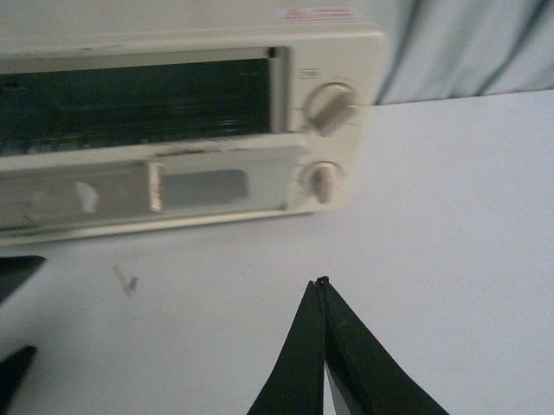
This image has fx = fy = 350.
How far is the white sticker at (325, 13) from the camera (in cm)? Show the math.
Actual size ≈ 5.1 cm
Endpoints: (281, 15), (357, 13)
Apparent size = √((357 − 281)² + (15 − 13)²) = 76 px
Distance from the camera = focal length × actual size ÷ apparent size = 350 × 5.1 ÷ 76 = 23.5 cm
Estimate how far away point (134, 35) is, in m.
0.203
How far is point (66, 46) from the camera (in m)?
0.195
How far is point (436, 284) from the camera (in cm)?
32.2
